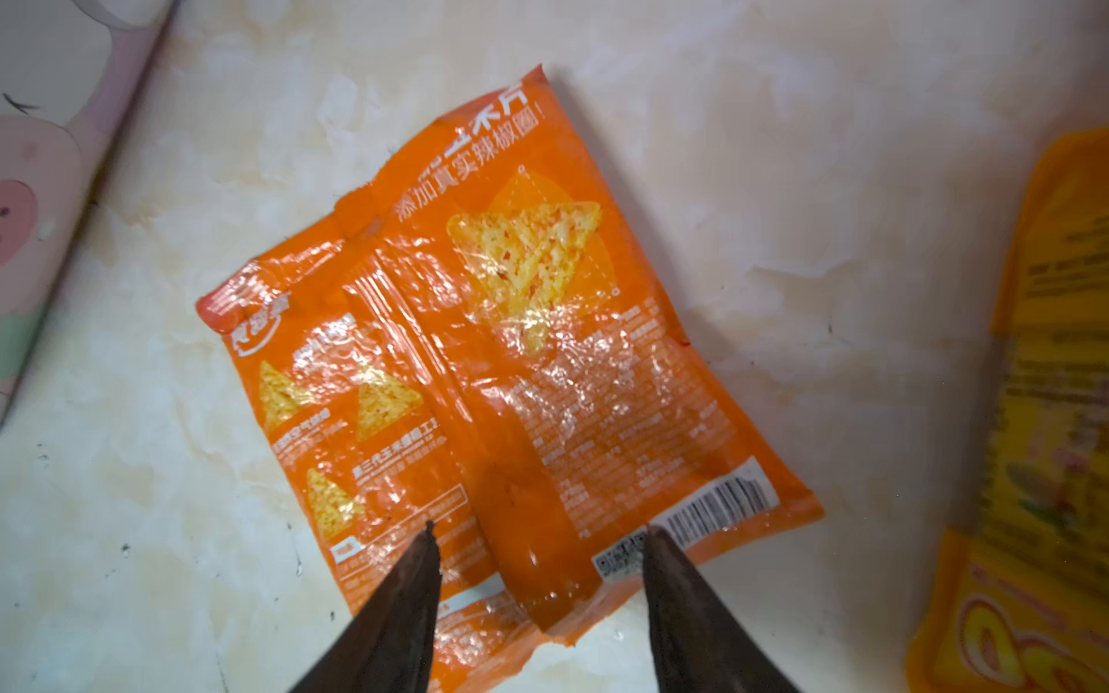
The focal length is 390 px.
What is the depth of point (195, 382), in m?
0.143
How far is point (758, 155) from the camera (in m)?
0.112
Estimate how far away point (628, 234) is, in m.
0.102
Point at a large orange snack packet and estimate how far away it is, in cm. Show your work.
Pixel: (606, 434)
Edges: (406, 144), (648, 523)
Size in pixels = sqrt((648 - 406)^2 + (523 - 144)^2) = 450 px
Physical size ≈ 11.9 cm
Distance from the camera = focal length * physical size / size in pixels = 390 * 11.9 / 450 = 10.3 cm
